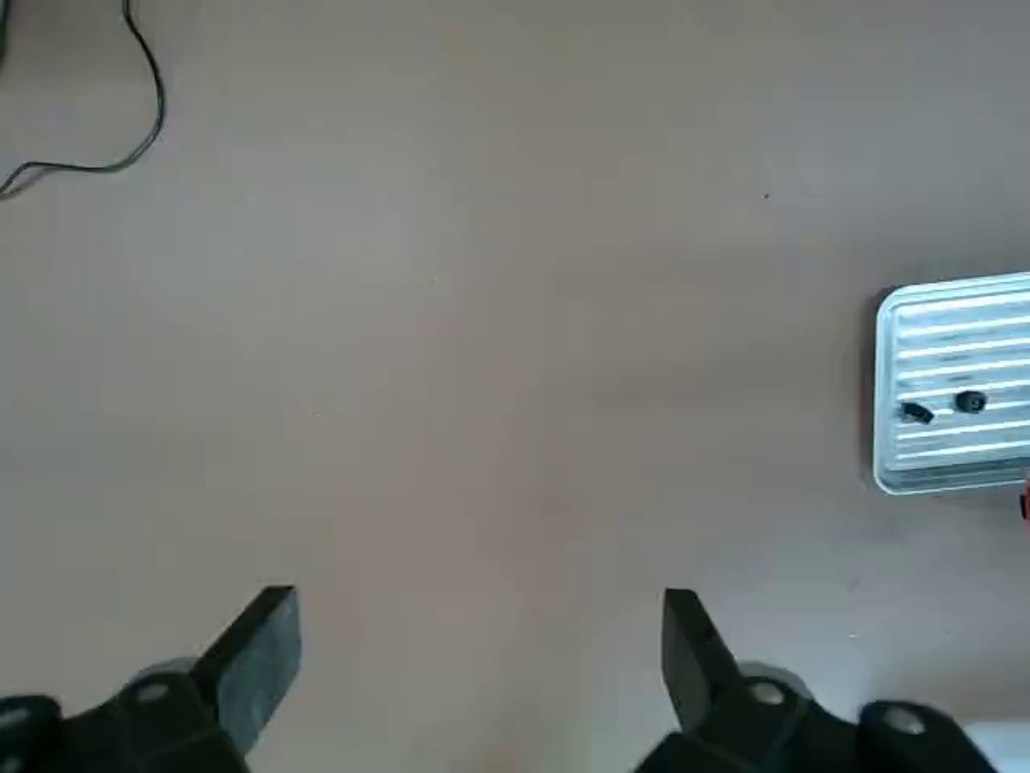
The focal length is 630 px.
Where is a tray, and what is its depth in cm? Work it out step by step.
Pixel: (956, 384)
Edge pixels: (948, 282), (948, 490)
Apparent size = 490 − 282 = 208 px
True size ≈ 19.7 cm
Depth = focal length × true size ÷ apparent size = 630 × 19.7 ÷ 208 = 59.7 cm
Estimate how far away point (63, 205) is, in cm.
54.6
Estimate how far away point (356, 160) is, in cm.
53.7
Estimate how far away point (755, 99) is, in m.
0.523
